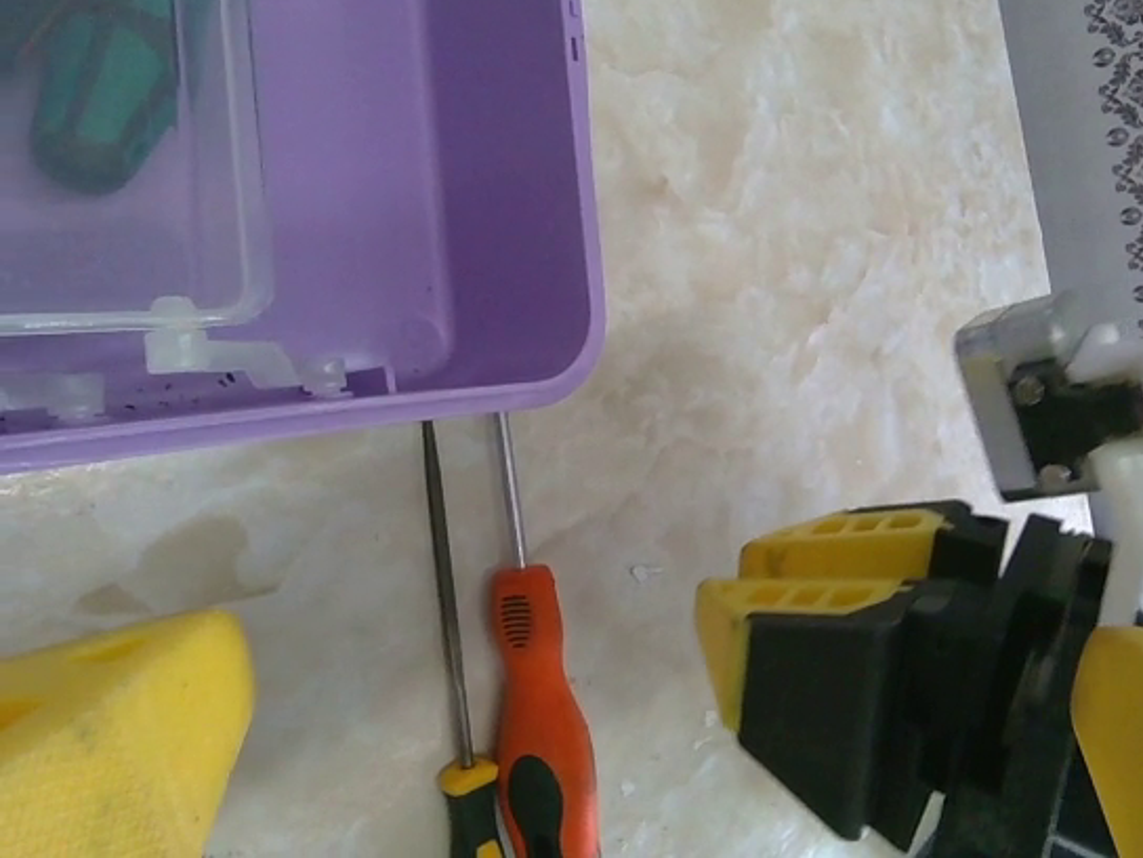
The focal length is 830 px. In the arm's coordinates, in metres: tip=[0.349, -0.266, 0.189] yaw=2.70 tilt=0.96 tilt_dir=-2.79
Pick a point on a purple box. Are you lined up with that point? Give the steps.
Purple box: pixel (417, 22)
Where the gripper would land if lowered straight down: (201, 567)
Gap right in the picture ~ 0.046 m
Gap up in the picture ~ 0.171 m
Picture right, in the arm's axes = (cos(yaw), sin(yaw)) = (cos(2.70), sin(2.70)) = (-0.904, 0.427)
Picture up, in the arm's axes = (-sin(yaw), cos(yaw)) = (-0.427, -0.904)
Move = gap right * picture right + gap up * picture up = 0.046 * (-0.904, 0.427) + 0.171 * (-0.427, -0.904) = (-0.115, -0.135) m
Target = tip + move = (0.349, -0.266) + (-0.115, -0.135) = (0.234, -0.401) m
Distance to move = sqrt((-0.115)**2 + (-0.135)**2) = 0.177 m
Lined up (within 0.02 m)? 0.177 >= 0.02, so no
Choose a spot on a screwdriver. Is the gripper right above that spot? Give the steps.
Screwdriver: pixel (543, 751)
Where the gripper would land if lowered straight down: (201, 567)
Gap right in the picture ~ 0.095 m
Gap up in the picture ~ -0.058 m
Picture right, in the arm's axes = (cos(yaw), sin(yaw)) = (cos(2.70), sin(2.70)) = (-0.904, 0.427)
Picture up, in the arm's axes = (-sin(yaw), cos(yaw)) = (-0.427, -0.904)
Move = gap right * picture right + gap up * picture up = 0.095 * (-0.904, 0.427) + (-0.058) * (-0.427, -0.904) = (-0.061, 0.093) m
Target = tip + move = (0.349, -0.266) + (-0.061, 0.093) = (0.288, -0.173) m
Distance to move = sqrt((-0.061)**2 + 0.093**2) = 0.111 m
Lined up (within 0.02 m)? 0.111 >= 0.02, so no
